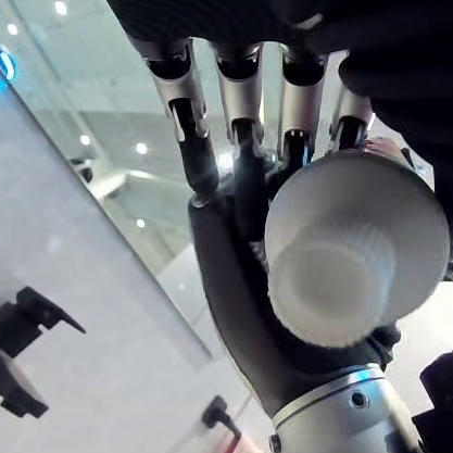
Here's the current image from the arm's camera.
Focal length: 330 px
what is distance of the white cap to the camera 70 mm
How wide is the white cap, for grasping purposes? 41 mm
